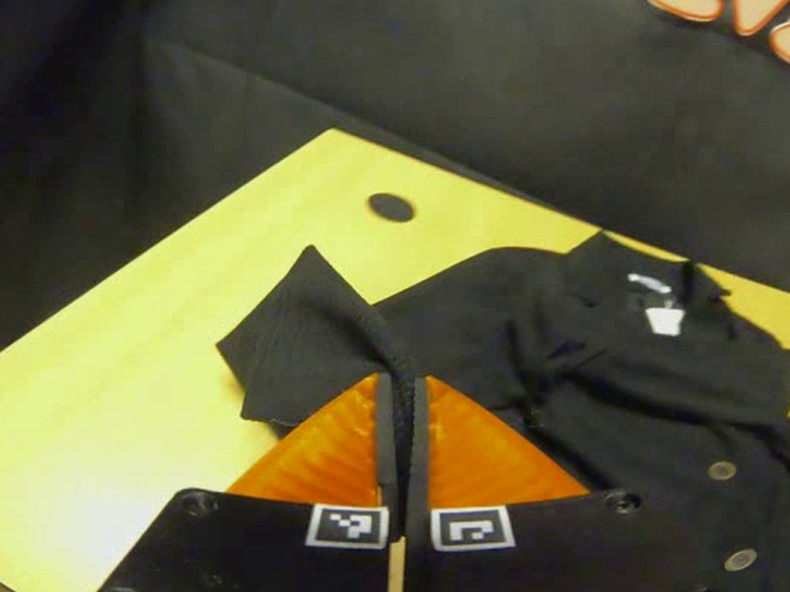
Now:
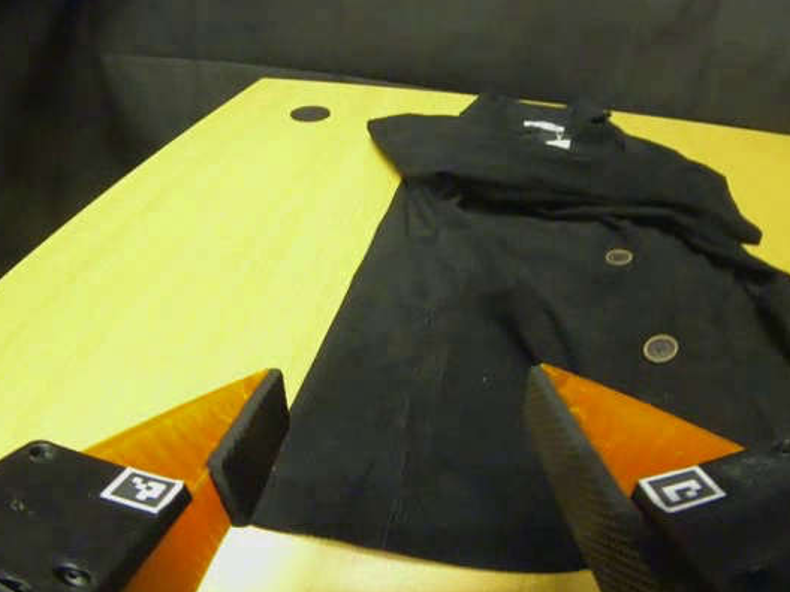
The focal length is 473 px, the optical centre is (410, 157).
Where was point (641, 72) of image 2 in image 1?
[747, 229]
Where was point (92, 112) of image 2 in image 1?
[117, 101]
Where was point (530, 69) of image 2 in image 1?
[632, 196]
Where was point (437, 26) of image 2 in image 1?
[549, 120]
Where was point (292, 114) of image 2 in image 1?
[370, 201]
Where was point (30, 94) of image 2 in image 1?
[46, 74]
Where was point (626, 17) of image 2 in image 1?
[751, 163]
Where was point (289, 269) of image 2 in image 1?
hidden
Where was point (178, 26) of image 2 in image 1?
[244, 31]
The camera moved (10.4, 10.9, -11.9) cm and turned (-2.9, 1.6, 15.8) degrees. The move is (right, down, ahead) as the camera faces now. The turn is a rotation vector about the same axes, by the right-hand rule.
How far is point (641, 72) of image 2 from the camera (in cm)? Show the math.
In image 1: (747, 229)
Lens distortion: too large to triangulate
Estimated depth ≈ 71.9 cm
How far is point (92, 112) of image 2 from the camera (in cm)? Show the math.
In image 1: (117, 101)
Lens distortion: too large to triangulate
Estimated depth ≈ 82.2 cm
